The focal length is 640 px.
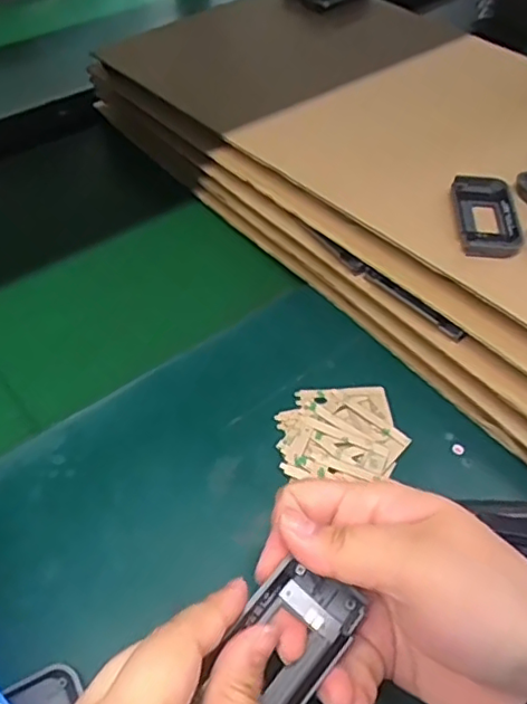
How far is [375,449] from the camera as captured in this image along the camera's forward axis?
14.54 inches

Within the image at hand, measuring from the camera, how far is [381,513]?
0.26 metres

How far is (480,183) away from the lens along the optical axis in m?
0.44

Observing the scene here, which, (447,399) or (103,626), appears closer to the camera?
(103,626)

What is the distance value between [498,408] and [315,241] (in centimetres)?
16.3

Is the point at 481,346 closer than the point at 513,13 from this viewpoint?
Yes

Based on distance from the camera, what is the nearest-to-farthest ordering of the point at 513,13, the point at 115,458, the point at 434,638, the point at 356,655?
the point at 434,638
the point at 356,655
the point at 115,458
the point at 513,13

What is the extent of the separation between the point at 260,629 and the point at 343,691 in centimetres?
3.8

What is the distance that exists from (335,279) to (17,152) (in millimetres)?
422

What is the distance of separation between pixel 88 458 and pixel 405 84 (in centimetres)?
39.5

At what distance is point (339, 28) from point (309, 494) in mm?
523

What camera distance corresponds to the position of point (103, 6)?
1027 millimetres

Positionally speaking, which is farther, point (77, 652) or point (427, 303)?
point (427, 303)

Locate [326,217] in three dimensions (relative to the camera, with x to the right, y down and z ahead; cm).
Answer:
(4.3, -9.3, 43.9)

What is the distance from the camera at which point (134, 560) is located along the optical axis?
1.056 feet

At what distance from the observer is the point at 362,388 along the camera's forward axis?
398 millimetres

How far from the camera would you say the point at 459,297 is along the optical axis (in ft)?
1.27

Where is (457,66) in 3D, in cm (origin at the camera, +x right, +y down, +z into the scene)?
(16.9, -25.0, 55.9)

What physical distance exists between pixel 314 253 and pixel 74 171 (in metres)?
0.35

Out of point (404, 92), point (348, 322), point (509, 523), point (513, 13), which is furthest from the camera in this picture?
point (513, 13)

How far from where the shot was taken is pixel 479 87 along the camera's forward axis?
0.56 metres

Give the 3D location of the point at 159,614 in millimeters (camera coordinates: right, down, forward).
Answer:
(-49, 124, 302)

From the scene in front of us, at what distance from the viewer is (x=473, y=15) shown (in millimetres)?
819
